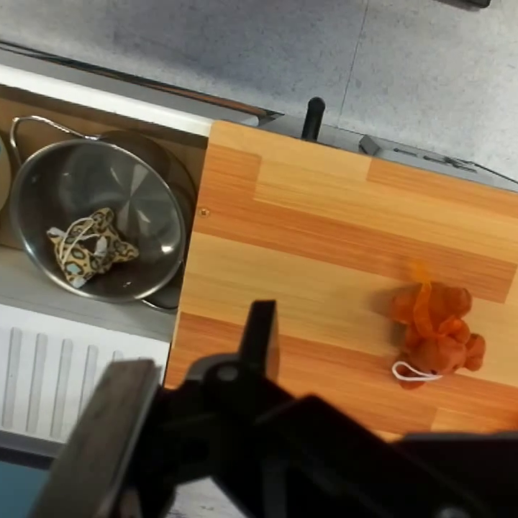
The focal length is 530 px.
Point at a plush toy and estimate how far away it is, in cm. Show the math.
Pixel: (439, 350)
Endpoints: (418, 287), (444, 375)
Span in pixels = sqrt((444 - 418)^2 + (375 - 287)^2) = 92 px
Physical span: about 5.9 cm
Depth = focal length * physical span / span in pixels = 530 * 5.9 / 92 = 34.0 cm
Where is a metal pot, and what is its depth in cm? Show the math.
Pixel: (110, 170)
Endpoints: (80, 295), (108, 132)
Span in pixels = sqrt((108 - 80)^2 + (295 - 132)^2) = 165 px
Physical span: about 13.1 cm
Depth = focal length * physical span / span in pixels = 530 * 13.1 / 165 = 42.1 cm
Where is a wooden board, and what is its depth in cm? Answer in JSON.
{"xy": [321, 218], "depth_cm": 35.7}
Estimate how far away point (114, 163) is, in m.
0.44
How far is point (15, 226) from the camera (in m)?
0.40
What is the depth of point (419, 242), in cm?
36.0
